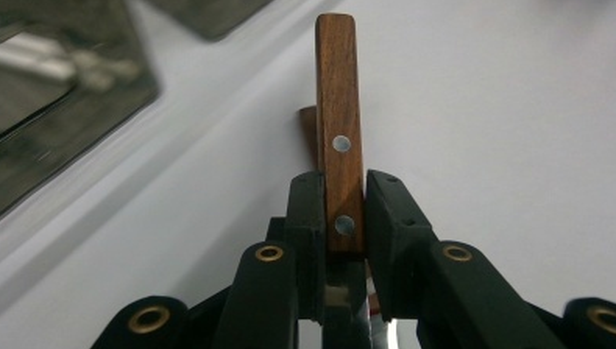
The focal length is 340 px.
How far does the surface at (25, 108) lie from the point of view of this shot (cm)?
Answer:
about 12.0 cm
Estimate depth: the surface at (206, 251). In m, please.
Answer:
about 0.139 m
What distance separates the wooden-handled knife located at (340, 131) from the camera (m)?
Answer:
about 0.102 m
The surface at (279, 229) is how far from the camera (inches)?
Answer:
about 3.4 in
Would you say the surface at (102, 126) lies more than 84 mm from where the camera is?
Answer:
yes
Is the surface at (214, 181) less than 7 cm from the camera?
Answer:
no
